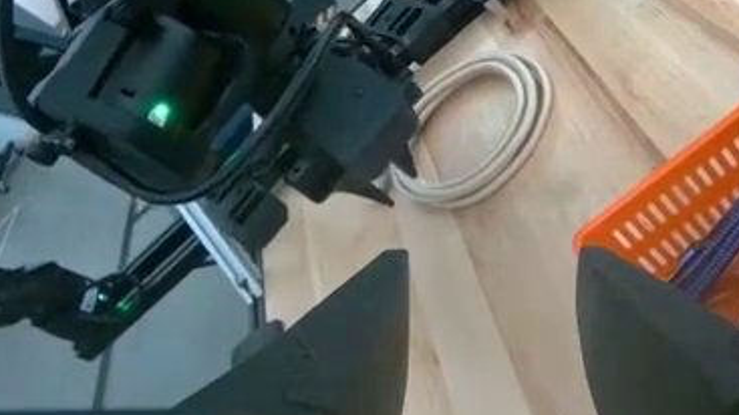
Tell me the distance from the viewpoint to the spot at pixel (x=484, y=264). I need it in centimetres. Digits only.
42.3

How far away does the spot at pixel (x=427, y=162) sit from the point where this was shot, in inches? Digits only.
20.4

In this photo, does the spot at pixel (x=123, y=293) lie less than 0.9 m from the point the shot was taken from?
yes

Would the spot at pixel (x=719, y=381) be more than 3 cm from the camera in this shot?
yes

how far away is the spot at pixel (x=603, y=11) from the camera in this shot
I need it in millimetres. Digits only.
455

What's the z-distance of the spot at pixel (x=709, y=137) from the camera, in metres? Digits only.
0.282

